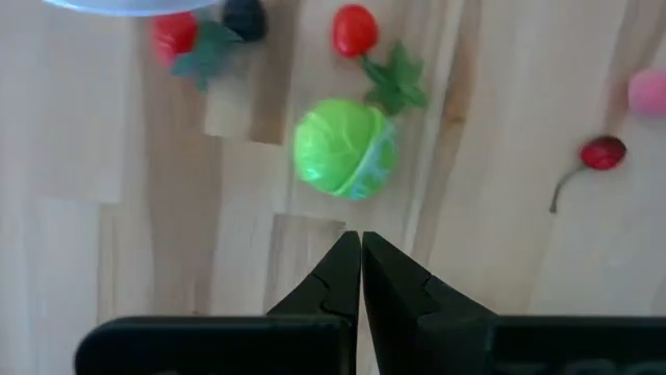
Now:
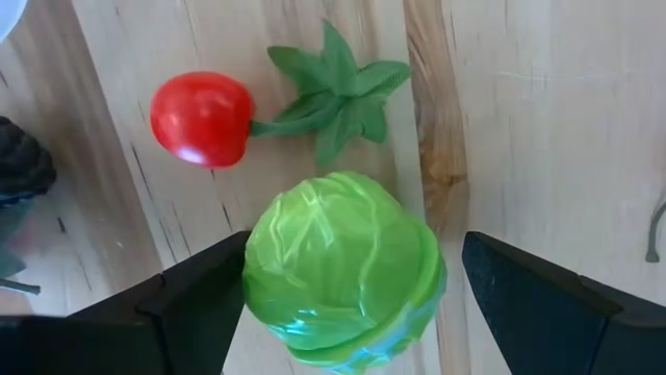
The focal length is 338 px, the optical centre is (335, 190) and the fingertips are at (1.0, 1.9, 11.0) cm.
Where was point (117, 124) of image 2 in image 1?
[302, 22]
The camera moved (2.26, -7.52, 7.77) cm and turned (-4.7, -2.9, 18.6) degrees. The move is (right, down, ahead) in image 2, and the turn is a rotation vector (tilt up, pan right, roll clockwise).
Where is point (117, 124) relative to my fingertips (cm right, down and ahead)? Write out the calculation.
In image 1: (302, 22)
Lens distortion: small
With the camera's turn undone = (302, 22) rotated by (4.7, 2.9, -18.6) degrees = (260, 5)
Parallax in x = 260 - 117 = 143 px
Pixels from centre = 260 - 335 = -75 px
Depth = (focal length × move right - pixels from centre × move ahead) / parallax = (338 × 2.26 - (-75) × 7.77) / 143 = (763.88 - (-582.75)) / 143 = 1346.63 / 143 = 9.4 cm
Right of the camera = (x - centre x) × depth / focal length = (117 - 335) × 9.4 / 338 = -6.1 cm
Down from the camera = (y - centre y) × depth / focal length = (124 - 190) × 9.4 / 338 = -1.8 cm
From the fingertips = (right, down, depth) - fingertips = (-6.1, -1.8, 9.4) - (1.0, 1.9, 11.0) = (-7.1, -3.7, -1.6) cm
If I closed now, would that point be between the fingertips? no
